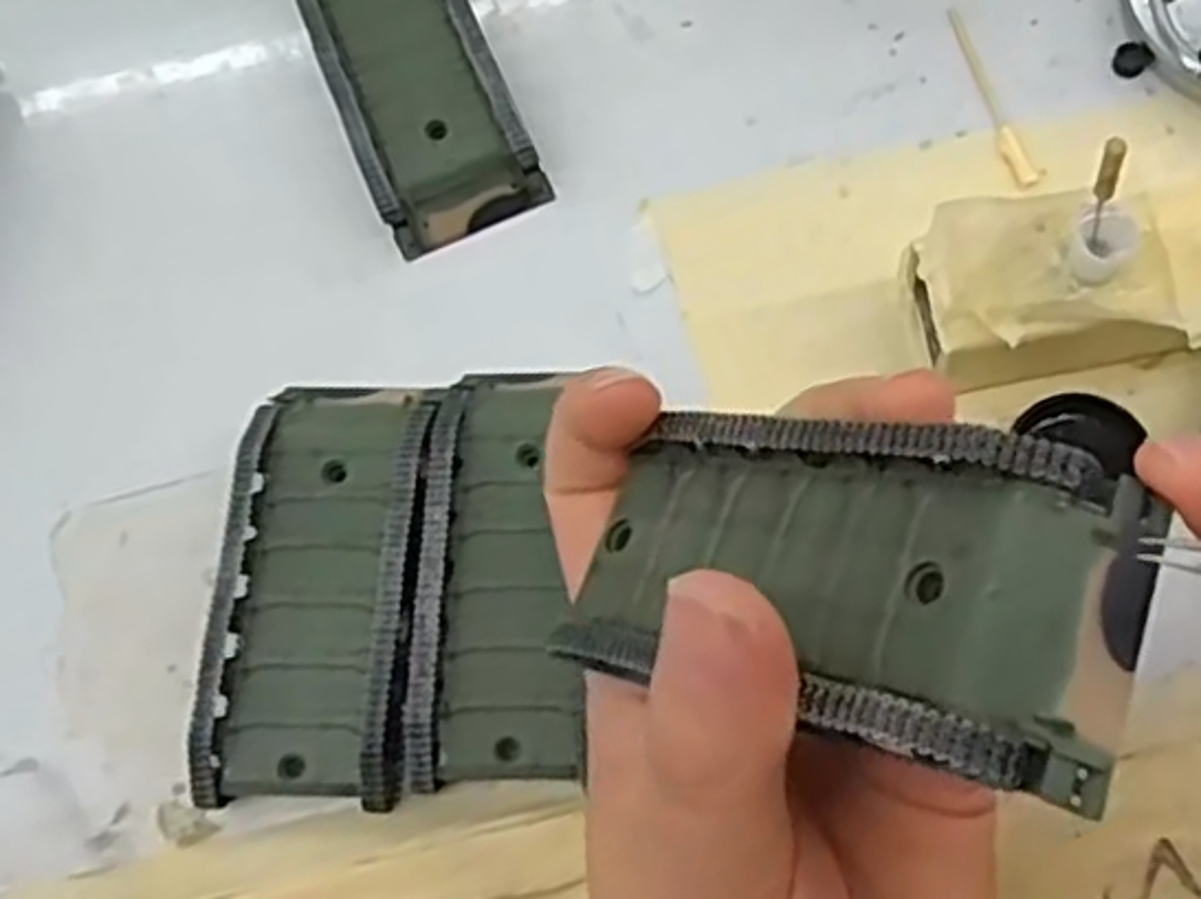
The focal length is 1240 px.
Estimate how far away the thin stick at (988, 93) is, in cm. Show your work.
Opposite edges: (947, 10), (1035, 185)
Real size ≈ 5.4 cm
Size in pixels = sqrt((1035 - 947)^2 + (185 - 10)^2) = 196 px
Distance = focal length * real size / size in pixels = 1240 * 5.4 / 196 = 34.2 cm
